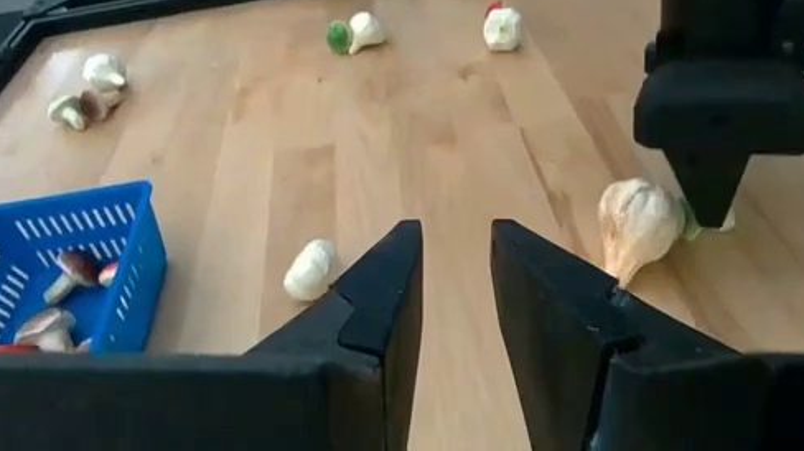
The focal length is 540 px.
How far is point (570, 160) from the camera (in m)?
0.375
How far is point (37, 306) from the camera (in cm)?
33.0
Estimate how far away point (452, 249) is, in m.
0.331
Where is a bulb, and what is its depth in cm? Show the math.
Pixel: (633, 224)
Endpoints: (608, 187), (660, 257)
Size in the image = sqrt((660 - 608)**2 + (257 - 187)**2) = 87 px
Real size ~ 4.7 cm
Depth = focal length * real size / size in the image = 540 * 4.7 / 87 = 29.2 cm
